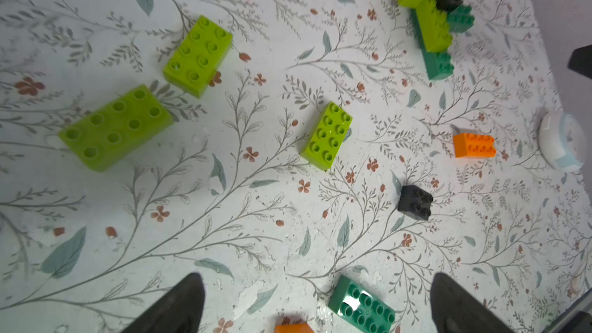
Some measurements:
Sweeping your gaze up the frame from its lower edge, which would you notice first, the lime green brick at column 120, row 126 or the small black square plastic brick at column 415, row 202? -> the small black square plastic brick
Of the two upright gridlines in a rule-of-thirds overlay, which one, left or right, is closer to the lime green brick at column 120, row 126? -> left
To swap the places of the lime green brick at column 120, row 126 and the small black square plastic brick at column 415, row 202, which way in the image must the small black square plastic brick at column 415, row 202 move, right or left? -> left
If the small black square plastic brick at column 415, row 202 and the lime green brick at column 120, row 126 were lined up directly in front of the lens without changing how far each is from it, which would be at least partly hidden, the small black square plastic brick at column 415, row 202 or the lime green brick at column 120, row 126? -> the small black square plastic brick
